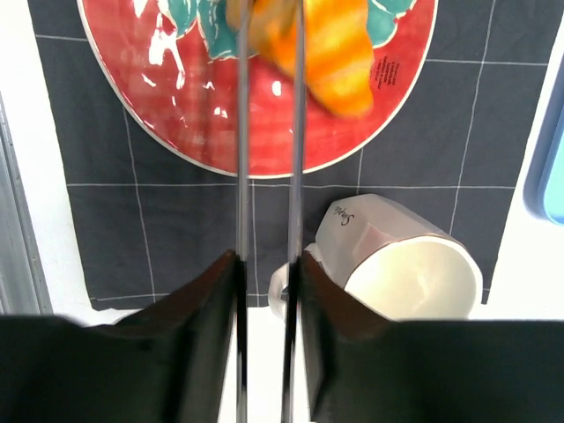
Q1. Find the depth of the white mug @ [410, 273]. [cm]
A1. About 23.0cm

Q2. What distance separates the orange croissant-like bread @ [334, 51] from the camera? [cm]
A2. About 18.7cm

Q3. What depth would a depth sensor at the camera report for the surface at [360, 316]? [cm]
A3. About 7.7cm

Q4. the depth at the surface at [322, 218]? [cm]
A4. About 28.6cm

